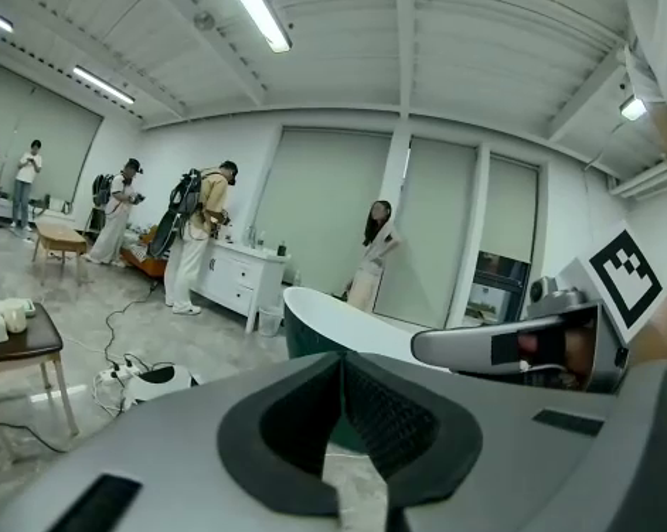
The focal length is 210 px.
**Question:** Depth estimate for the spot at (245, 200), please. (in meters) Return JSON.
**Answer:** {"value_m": 2.67}

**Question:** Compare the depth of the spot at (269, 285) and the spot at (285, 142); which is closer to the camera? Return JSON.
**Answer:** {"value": "spot at (269, 285)"}

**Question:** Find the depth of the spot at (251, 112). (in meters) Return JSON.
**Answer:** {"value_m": 2.73}

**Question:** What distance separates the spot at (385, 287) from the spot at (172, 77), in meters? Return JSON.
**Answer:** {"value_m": 4.33}

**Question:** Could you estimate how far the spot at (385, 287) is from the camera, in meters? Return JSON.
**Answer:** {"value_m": 2.32}

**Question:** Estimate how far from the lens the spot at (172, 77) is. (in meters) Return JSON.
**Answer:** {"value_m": 2.06}

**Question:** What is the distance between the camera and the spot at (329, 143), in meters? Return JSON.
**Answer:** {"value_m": 2.56}

